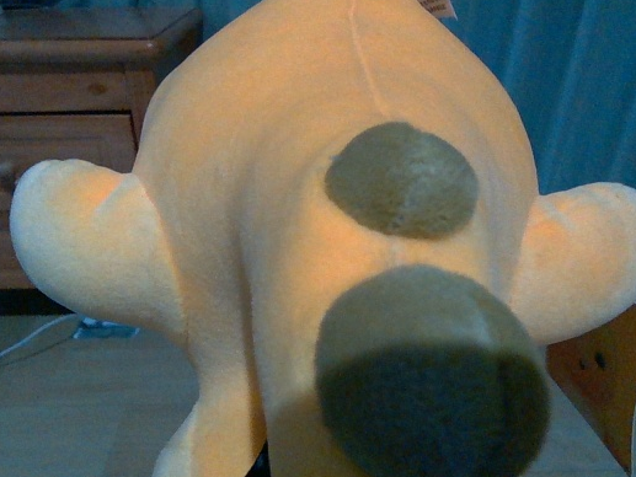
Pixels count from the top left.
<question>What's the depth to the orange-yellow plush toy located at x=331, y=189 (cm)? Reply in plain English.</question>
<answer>The camera is 6.4 centimeters from the orange-yellow plush toy located at x=331, y=189.</answer>
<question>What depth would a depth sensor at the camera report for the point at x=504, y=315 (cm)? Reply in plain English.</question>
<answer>Maybe 5.4 centimeters.</answer>
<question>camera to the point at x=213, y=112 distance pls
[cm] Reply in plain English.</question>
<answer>It's roughly 10.3 centimeters from the lens.</answer>
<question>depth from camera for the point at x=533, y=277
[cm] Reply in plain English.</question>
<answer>The camera is 11.9 centimeters from the point at x=533, y=277.</answer>
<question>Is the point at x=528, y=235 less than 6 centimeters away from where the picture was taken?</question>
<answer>nope</answer>
